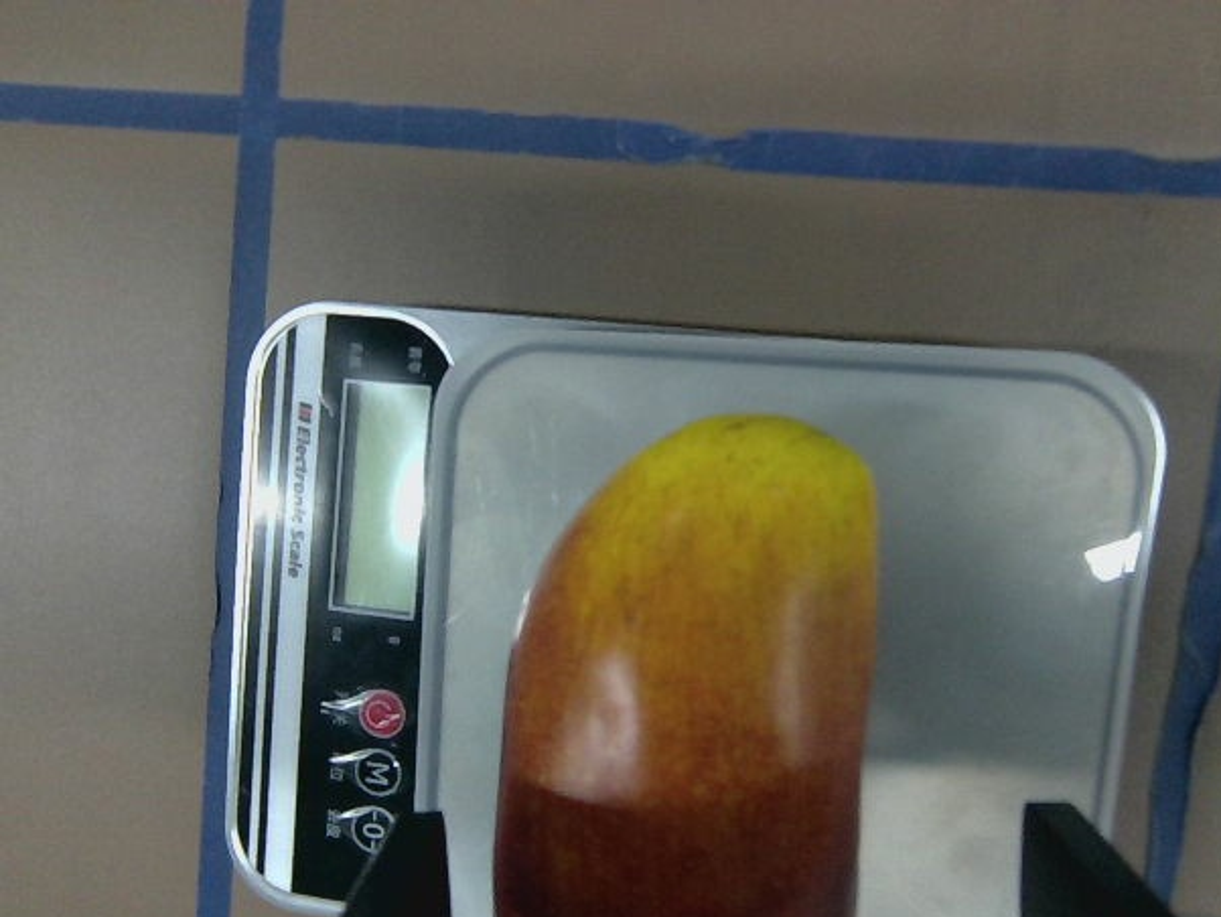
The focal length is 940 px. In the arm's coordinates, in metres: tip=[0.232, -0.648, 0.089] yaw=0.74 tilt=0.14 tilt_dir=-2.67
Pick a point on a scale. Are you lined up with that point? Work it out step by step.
Scale: at (426, 447)
Where the gripper would land: (727, 827)
Gap right in the image ≈ -0.074 m
Gap up in the image ≈ 0.063 m
Image right, in the arm's axes = (cos(yaw), sin(yaw)) = (cos(0.74), sin(0.74)) = (0.738, 0.674)
Image up, in the arm's axes = (-sin(yaw), cos(yaw)) = (-0.674, 0.738)
Move = gap right × image right + gap up × image up = -0.074 × (0.738, 0.674) + 0.063 × (-0.674, 0.738) = (-0.097, -0.003) m
Target = tip + move = (0.232, -0.648) + (-0.097, -0.003) = (0.135, -0.651) m
Length of the move = √((-0.097)² + (-0.003)²) = 0.097 m
Lined up (within 0.02 m)? 0.097 ≥ 0.02, so no
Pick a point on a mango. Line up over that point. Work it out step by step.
Mango: at (692, 664)
Where the gripper would land: (727, 827)
Gap right in the image ≈ -0.006 m
Gap up in the image ≈ 0.029 m
Image right, in the arm's axes = (cos(yaw), sin(yaw)) = (cos(0.74), sin(0.74)) = (0.738, 0.674)
Image up, in the arm's axes = (-sin(yaw), cos(yaw)) = (-0.674, 0.738)
Move = gap right × image right + gap up × image up = -0.006 × (0.738, 0.674) + 0.029 × (-0.674, 0.738) = (-0.024, 0.017) m
Target = tip + move = (0.232, -0.648) + (-0.024, 0.017) = (0.208, -0.631) m
Length of the move = √((-0.024)² + 0.017²) = 0.029 m
Lined up before the move (within 0.02 m)? 0.029 ≥ 0.02, so no
